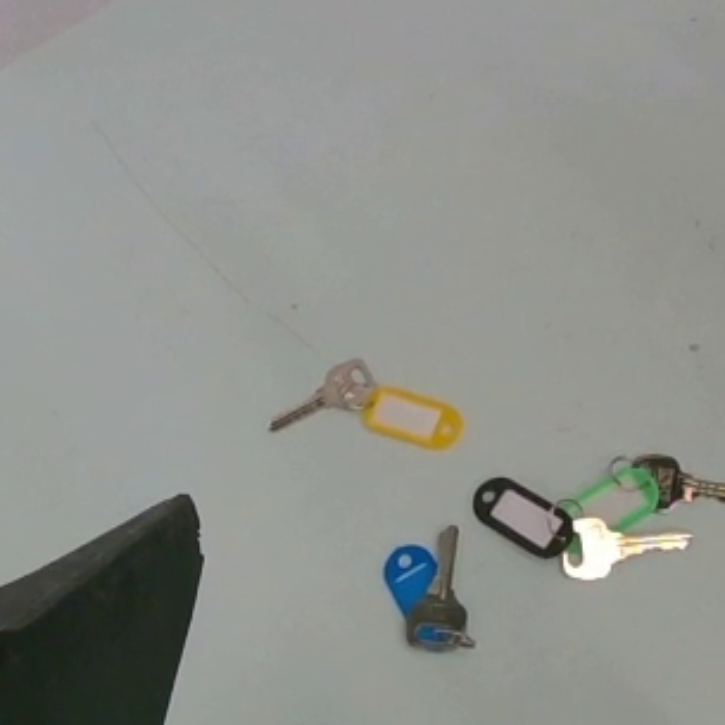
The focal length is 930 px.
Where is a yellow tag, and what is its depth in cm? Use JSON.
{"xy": [417, 419], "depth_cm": 42.2}
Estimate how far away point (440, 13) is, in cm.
55.6
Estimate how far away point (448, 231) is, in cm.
47.4
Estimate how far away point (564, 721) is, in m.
0.352
